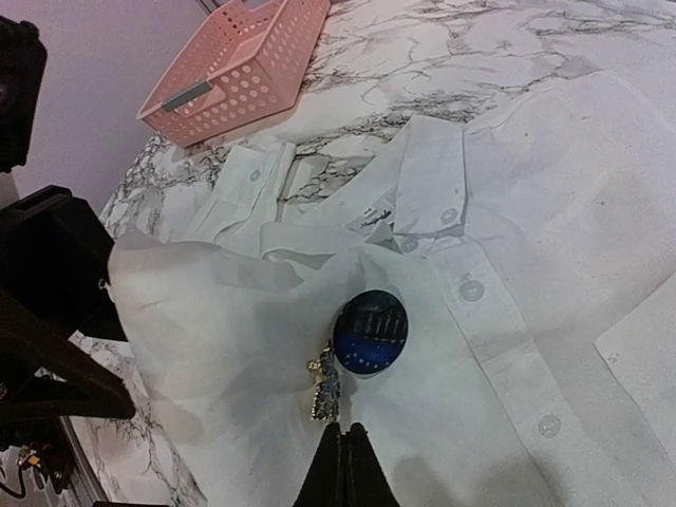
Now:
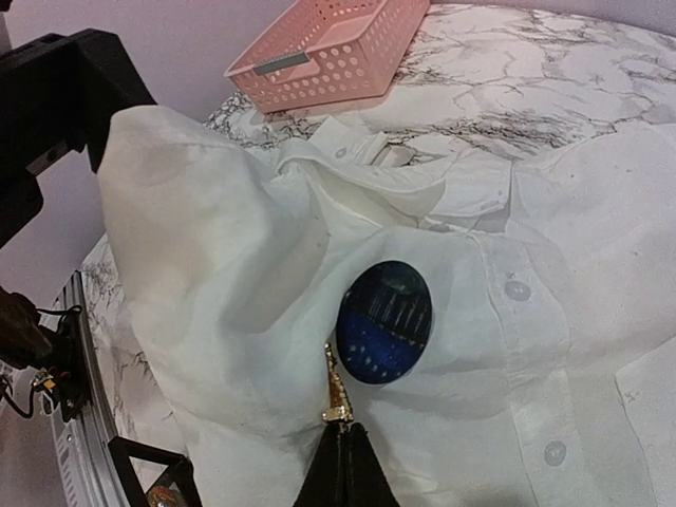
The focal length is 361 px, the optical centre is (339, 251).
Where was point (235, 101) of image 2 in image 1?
[156, 141]
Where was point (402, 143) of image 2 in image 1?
[316, 152]
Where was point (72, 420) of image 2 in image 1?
[64, 491]
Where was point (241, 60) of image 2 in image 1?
[151, 99]
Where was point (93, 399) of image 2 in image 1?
[78, 466]
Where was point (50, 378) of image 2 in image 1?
[33, 454]
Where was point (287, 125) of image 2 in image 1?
[206, 155]
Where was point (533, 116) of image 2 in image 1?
[443, 97]
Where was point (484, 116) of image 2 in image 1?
[393, 107]
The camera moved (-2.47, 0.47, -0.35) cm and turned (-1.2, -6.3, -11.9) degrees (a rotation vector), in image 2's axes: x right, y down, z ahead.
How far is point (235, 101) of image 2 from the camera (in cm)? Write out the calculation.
In image 1: (156, 141)
Lens distortion: too large to triangulate
Depth by eye ≈ 55.8 cm
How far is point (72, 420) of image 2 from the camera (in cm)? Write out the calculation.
In image 1: (64, 491)
Lens distortion: too large to triangulate
Depth by eye ≈ 34.4 cm
